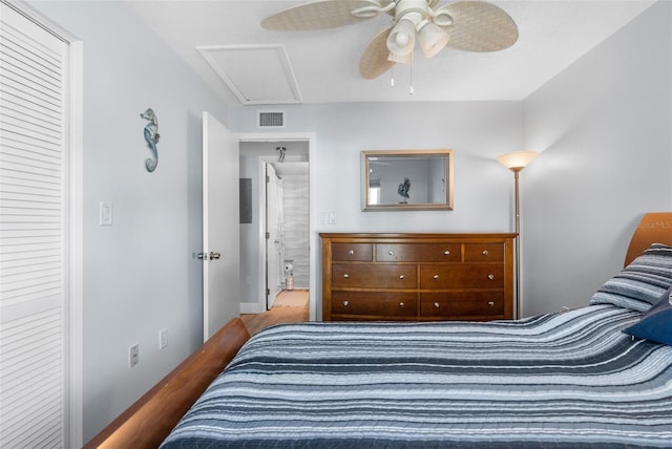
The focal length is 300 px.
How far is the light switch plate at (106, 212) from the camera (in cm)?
149.5
